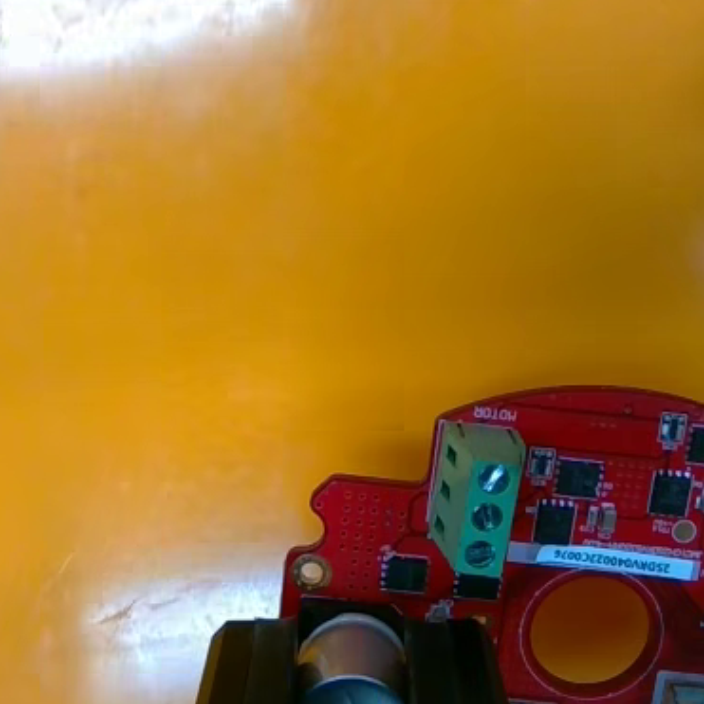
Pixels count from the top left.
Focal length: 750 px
If the robot grabbed the silver cylindrical component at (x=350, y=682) when it meant to grab the green terminal block at (x=477, y=481), did it err to the right or left? Format: JSON
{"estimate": "left"}
If the silver cylindrical component is nudged a bit to the right in the camera view, does the horizontal gap between it and the green terminal block at (x=477, y=481) shrink? Format: JSON
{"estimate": "yes"}
